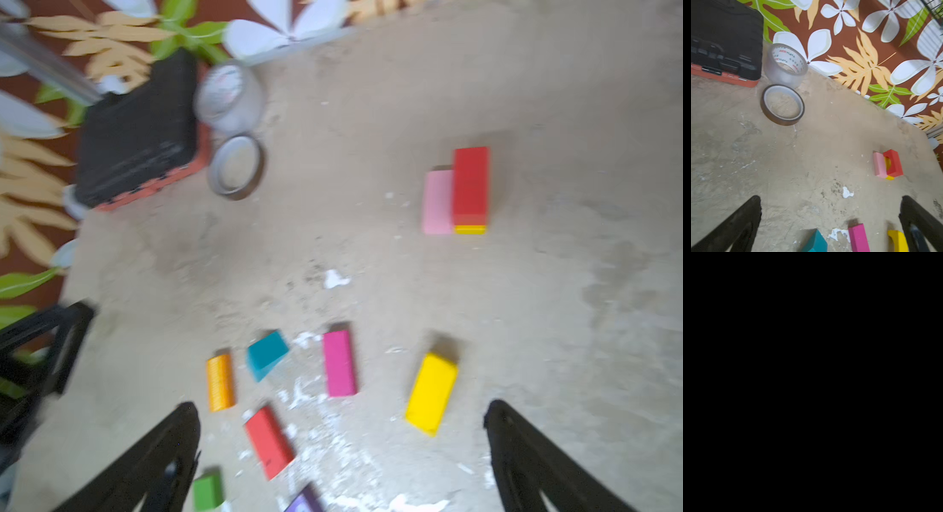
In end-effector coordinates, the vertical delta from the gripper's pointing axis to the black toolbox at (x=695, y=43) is 0.094 m up.
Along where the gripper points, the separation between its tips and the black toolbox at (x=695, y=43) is 0.177 m.
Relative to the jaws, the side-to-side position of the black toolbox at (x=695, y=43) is 0.197 m left.
